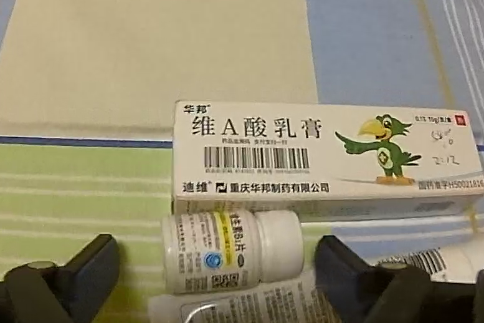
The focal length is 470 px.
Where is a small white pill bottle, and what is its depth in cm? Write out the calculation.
Position in the image: (231, 249)
Edge pixels: (163, 255), (304, 242)
Size in the image = sqrt((304 - 163)^2 + (255 - 242)^2) = 142 px
Physical size ≈ 4.7 cm
Distance = focal length * physical size / size in the image = 470 * 4.7 / 142 = 15.6 cm
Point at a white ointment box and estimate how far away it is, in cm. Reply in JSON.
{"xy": [327, 160], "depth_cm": 16.6}
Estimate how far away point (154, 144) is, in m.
0.186
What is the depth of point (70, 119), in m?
0.187
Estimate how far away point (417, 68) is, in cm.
21.6
